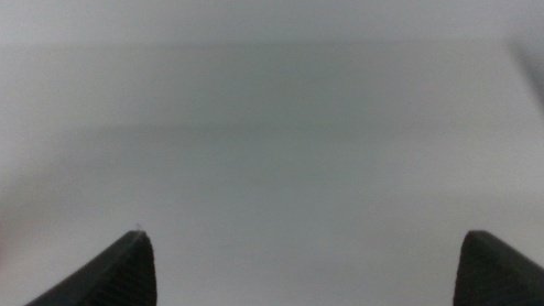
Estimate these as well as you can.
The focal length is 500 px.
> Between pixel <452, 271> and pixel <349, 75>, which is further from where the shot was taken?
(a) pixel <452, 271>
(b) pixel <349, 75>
b
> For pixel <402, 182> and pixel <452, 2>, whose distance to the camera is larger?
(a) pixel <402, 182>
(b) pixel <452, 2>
b
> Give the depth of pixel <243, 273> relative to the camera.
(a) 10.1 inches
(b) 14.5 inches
b
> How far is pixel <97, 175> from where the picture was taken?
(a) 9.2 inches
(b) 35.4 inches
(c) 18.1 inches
c
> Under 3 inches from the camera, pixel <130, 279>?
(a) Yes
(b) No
b
